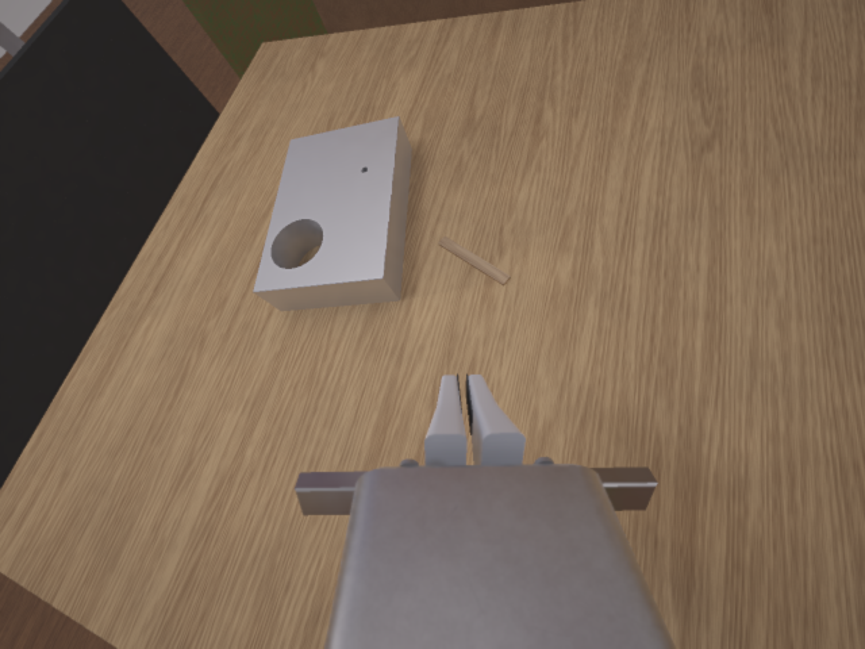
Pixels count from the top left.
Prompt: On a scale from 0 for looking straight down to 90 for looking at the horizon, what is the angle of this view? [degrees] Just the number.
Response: 28

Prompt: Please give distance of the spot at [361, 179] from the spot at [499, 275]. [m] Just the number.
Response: 0.16

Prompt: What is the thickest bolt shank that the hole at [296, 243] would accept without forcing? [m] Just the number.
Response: 0.05

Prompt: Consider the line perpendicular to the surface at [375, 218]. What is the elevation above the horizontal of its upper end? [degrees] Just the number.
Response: 90

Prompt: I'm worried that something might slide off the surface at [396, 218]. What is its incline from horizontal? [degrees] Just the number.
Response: 90

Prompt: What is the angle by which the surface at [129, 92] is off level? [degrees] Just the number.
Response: 90

